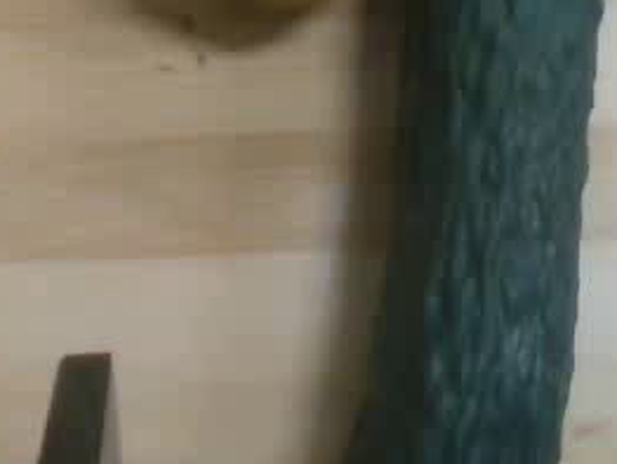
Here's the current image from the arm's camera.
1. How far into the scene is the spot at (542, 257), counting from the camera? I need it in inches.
9.7 inches
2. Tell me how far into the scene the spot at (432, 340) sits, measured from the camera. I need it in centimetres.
24.3 centimetres
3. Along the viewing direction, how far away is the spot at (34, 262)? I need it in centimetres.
27.0 centimetres
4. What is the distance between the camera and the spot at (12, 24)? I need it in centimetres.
27.7 centimetres
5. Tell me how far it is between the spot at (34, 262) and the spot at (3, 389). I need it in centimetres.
2.5 centimetres
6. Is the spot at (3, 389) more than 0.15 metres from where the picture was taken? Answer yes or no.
yes
